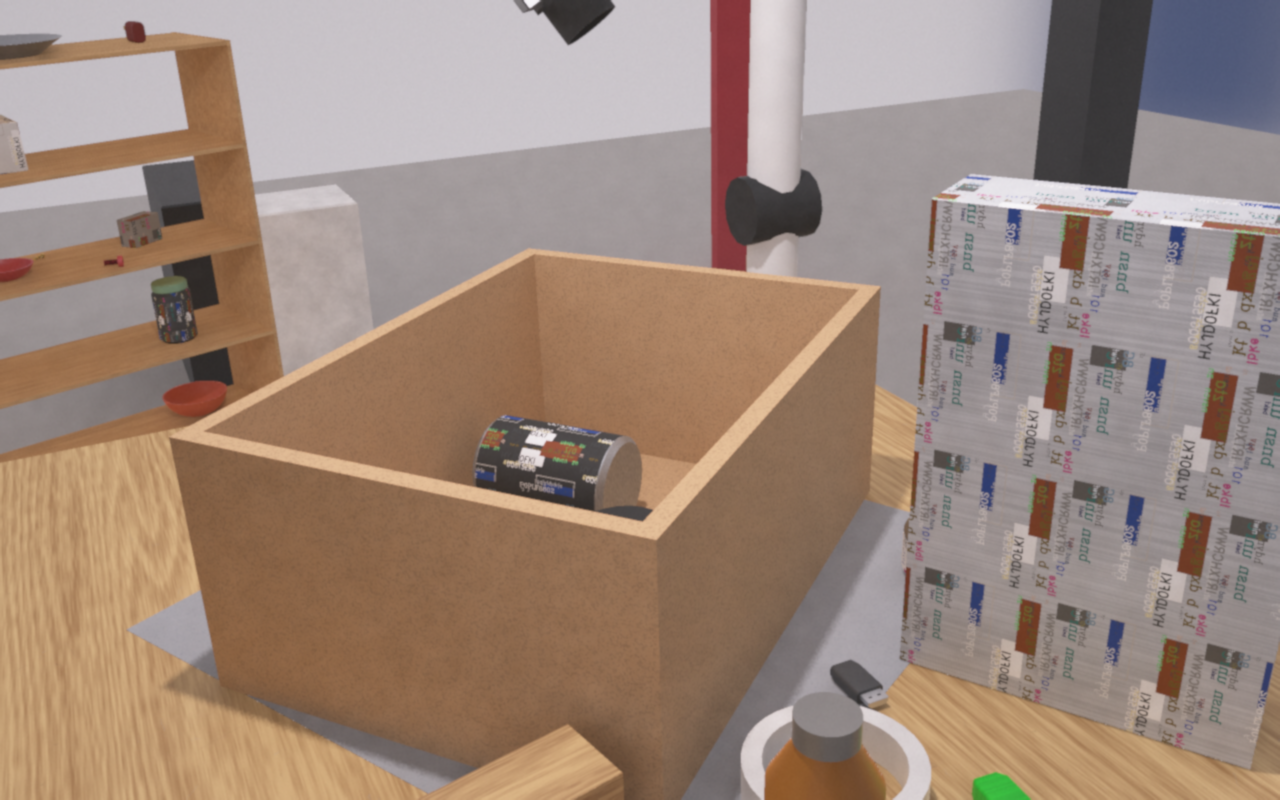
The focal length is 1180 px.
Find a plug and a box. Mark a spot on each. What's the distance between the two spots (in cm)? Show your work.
Plug: at (858, 683), depth ≈ 69.7 cm
Box: at (1101, 456), depth ≈ 61.7 cm
Offset in the image plane ≈ 17.8 cm
Depth offset = 69.7 − 61.7 = 8.0 cm
Straight-line distance = √(offset in the image plane² + depth offset²) = √(17.8² + 8.0²) = 19.5 cm
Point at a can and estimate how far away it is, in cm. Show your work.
Location: (558, 464)
Opposite edges: (476, 450), (641, 479)
Span in the image = √((641 − 476)² + (479 − 450)²) = 168 px
Actual span ≈ 12.5 cm
Depth = focal length × actual span ÷ span in the image = 1180 × 12.5 ÷ 168 = 87.8 cm
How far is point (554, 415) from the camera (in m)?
1.029
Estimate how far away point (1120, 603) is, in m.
0.640
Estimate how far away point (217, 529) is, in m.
0.673
